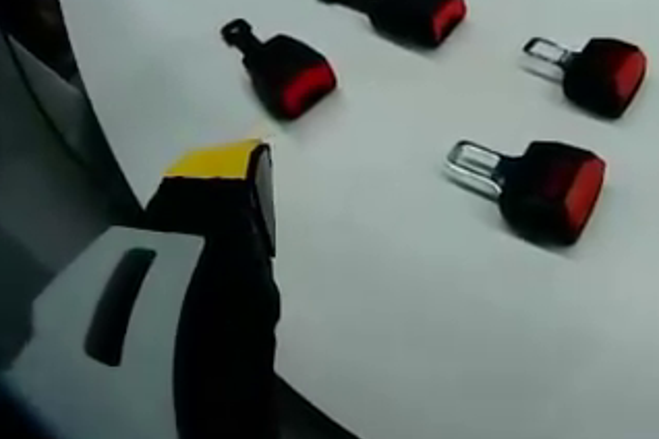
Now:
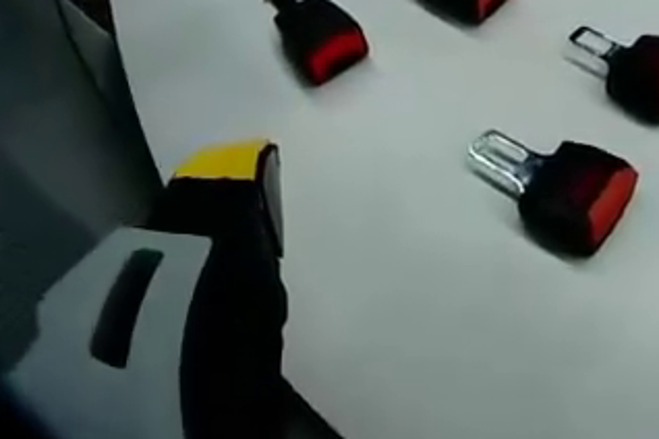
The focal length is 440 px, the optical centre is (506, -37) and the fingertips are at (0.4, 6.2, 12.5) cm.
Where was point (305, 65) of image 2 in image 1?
[278, 101]
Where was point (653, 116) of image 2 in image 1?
[611, 112]
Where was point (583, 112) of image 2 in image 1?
[544, 115]
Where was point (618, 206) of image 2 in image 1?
[591, 195]
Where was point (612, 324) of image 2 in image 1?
[603, 303]
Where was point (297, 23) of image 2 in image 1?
[264, 63]
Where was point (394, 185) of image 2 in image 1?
[378, 201]
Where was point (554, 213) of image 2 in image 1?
[533, 207]
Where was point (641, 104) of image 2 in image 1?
[598, 102]
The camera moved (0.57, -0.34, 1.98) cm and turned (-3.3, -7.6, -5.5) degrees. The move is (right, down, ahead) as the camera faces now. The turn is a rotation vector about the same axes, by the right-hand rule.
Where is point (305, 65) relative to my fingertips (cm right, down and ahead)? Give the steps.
Match in image 1: (278, 101)
Lens distortion: too large to triangulate
Depth by eye ~ 26.7 cm
Right of the camera ~ -13.4 cm
Down from the camera ~ 6.9 cm
From the fingertips = (right, down, depth) - fingertips = (-13.4, 6.9, 26.7) - (0.4, 6.2, 12.5) = (-13.8, 0.7, 14.2) cm
Would the fingertips close on that exact spot? no
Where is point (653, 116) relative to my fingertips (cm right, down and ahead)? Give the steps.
Match in image 1: (611, 112)
Lens distortion: too large to triangulate
Depth by eye ~ 24.5 cm
Right of the camera ~ 8.9 cm
Down from the camera ~ 9.4 cm
From the fingertips = (right, down, depth) - fingertips = (8.9, 9.4, 24.5) - (0.4, 6.2, 12.5) = (8.5, 3.2, 12.0) cm
Would the fingertips close on that exact spot? no
